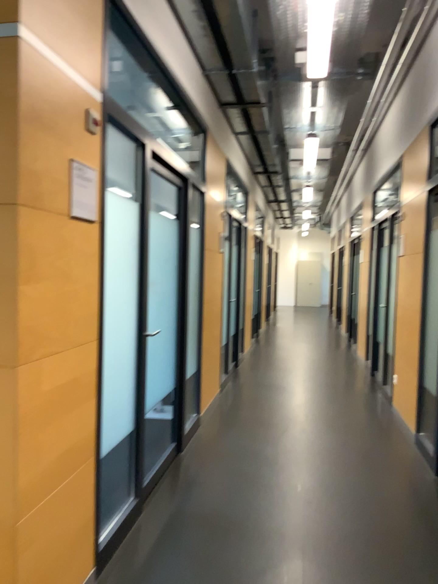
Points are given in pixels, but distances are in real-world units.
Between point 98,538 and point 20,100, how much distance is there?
199cm

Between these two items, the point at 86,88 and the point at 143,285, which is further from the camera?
the point at 143,285

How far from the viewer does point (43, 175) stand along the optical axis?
162cm

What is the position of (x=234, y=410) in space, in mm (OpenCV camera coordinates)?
(147, 1180, 4746)

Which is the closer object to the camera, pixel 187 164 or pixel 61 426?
pixel 61 426

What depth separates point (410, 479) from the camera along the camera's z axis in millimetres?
3270

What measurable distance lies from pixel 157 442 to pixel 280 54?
10.9 feet

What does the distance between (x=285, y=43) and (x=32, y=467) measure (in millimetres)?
3590

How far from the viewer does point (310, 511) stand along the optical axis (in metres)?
2.81

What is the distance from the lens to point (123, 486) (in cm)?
308

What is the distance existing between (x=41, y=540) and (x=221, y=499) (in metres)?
1.46

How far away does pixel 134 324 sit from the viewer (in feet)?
8.30

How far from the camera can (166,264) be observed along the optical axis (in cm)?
336

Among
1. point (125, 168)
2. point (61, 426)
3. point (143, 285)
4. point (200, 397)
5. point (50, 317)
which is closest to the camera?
point (50, 317)

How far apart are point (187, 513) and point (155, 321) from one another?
1.17 m

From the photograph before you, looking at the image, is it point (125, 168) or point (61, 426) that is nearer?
point (61, 426)

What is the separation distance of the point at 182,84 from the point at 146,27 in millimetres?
735

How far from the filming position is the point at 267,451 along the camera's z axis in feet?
12.2

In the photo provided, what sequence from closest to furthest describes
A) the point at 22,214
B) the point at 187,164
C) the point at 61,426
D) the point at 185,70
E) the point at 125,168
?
the point at 22,214
the point at 61,426
the point at 125,168
the point at 185,70
the point at 187,164

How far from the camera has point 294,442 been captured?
3.90 meters

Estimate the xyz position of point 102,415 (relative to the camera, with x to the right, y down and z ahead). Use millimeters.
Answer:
(-553, 589, 2283)

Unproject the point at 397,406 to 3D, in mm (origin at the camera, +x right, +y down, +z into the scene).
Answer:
(1671, 1093, 4570)

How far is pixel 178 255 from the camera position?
11.6ft
